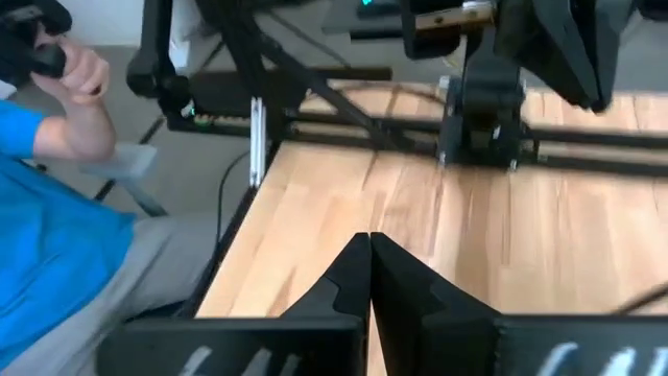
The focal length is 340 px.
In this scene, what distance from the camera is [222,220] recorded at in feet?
1.937

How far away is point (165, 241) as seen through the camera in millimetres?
815

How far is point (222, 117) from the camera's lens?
2.404ft

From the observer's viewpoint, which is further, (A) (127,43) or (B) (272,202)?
(A) (127,43)

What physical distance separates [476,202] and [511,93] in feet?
0.543

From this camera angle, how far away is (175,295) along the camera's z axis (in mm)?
799

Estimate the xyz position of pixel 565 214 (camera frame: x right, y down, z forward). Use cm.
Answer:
(32.2, 3.6, 47.8)

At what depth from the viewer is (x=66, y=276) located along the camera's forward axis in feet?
2.339

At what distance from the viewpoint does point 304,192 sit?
0.592 meters

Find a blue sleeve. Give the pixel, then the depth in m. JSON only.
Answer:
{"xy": [17, 130], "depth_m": 0.709}

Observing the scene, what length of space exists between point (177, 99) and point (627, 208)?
80.4 cm

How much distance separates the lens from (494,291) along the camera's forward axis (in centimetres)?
43.7

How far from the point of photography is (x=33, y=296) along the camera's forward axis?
665 mm

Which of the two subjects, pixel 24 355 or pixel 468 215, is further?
pixel 24 355

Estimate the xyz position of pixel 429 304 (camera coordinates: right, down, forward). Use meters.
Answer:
(0.016, 0.021, 0.061)

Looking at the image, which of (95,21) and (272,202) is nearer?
(272,202)

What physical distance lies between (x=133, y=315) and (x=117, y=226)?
0.762 feet

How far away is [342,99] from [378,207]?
0.184 meters
